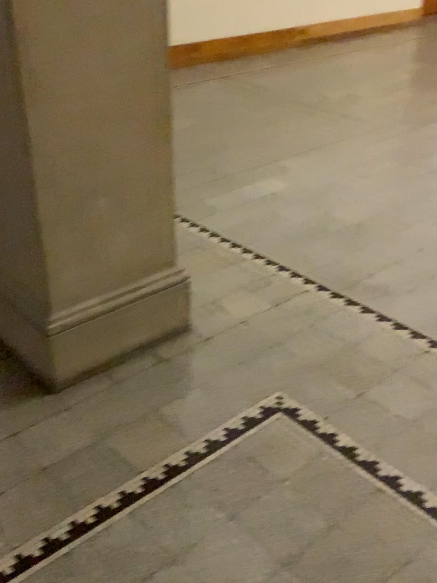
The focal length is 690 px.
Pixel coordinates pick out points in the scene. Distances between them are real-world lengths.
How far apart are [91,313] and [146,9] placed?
101cm

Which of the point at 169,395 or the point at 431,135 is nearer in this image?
the point at 169,395

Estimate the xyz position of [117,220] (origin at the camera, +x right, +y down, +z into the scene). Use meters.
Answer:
(-0.34, -0.24, 2.30)

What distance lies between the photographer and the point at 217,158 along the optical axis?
4.38 metres

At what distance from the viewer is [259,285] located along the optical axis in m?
3.00

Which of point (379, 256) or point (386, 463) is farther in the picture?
point (379, 256)

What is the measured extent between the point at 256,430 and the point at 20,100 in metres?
1.25

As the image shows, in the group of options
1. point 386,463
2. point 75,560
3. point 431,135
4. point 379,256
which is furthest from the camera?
point 431,135

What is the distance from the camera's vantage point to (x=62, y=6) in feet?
6.12

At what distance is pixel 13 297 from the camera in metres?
2.54

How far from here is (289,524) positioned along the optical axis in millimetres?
1881

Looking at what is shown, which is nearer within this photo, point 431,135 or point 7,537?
point 7,537

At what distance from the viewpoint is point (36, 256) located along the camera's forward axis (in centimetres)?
221

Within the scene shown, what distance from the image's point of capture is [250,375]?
2.46m

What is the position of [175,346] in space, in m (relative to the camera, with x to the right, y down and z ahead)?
(-0.16, 0.21, 2.60)

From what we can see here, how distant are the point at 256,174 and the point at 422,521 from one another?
2650mm

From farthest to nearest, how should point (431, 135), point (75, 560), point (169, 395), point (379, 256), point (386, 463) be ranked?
point (431, 135) > point (379, 256) > point (169, 395) > point (386, 463) > point (75, 560)

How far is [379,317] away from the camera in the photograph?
109 inches

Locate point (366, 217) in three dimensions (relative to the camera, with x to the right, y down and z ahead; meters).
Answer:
(0.79, -0.40, 3.64)

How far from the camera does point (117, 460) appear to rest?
209cm

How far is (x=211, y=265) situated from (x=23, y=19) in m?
1.54

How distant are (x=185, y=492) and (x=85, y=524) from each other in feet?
0.95

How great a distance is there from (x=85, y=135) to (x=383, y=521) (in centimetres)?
140
